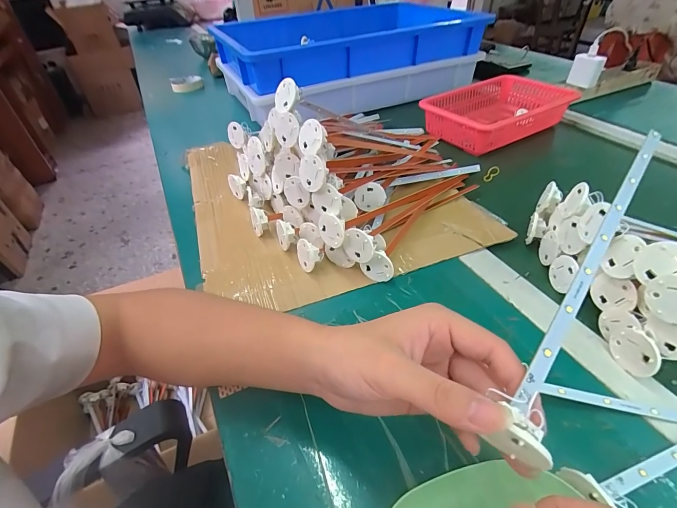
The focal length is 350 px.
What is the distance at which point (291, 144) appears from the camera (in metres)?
0.41

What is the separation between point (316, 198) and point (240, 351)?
7.54 inches

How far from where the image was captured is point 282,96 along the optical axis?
1.415 feet

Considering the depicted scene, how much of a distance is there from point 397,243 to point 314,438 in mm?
231

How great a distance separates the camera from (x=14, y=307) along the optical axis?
0.818ft

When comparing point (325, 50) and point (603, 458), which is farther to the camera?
point (325, 50)

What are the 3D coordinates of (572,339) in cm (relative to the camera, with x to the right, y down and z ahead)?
(21.2, 7.8, 32.4)

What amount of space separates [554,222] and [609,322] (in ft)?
0.43

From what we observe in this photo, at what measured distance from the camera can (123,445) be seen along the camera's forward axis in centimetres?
42.9

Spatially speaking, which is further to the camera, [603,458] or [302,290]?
[302,290]

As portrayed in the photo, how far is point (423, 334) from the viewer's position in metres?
0.21

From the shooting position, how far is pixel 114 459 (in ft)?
1.38

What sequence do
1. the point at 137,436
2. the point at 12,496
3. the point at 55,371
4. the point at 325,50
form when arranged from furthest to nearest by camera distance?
the point at 325,50
the point at 137,436
the point at 55,371
the point at 12,496

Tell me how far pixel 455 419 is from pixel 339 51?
697 mm

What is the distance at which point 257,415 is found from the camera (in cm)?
29.1

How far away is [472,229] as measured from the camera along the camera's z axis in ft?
1.46

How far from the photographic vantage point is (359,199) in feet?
1.47

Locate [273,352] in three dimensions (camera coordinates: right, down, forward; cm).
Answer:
(-4.6, 6.9, 24.3)

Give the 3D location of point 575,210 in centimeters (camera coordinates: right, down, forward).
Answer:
(24.2, -4.5, 36.8)

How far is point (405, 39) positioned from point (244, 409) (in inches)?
29.74

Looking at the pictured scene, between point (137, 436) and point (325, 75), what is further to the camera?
point (325, 75)

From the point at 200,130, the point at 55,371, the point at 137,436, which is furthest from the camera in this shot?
the point at 200,130

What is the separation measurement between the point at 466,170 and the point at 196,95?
968mm
